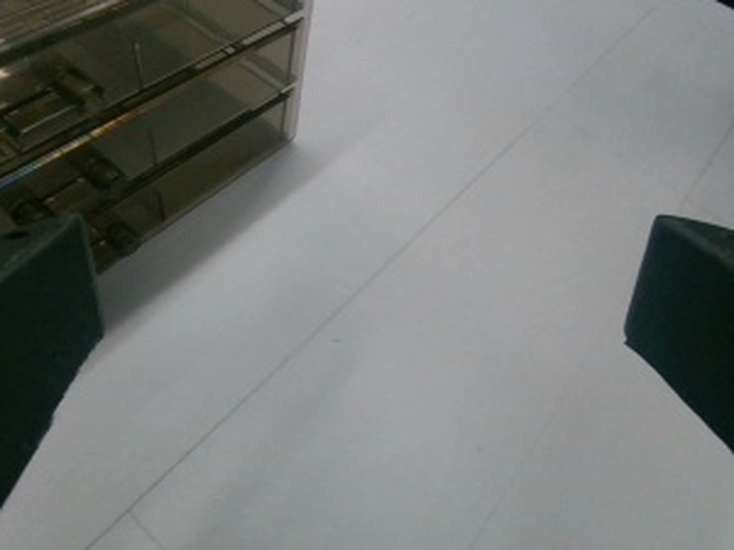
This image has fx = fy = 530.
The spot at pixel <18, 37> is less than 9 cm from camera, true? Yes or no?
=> No.
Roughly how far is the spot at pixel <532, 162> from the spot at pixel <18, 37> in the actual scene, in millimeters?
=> Roughly 245 mm.
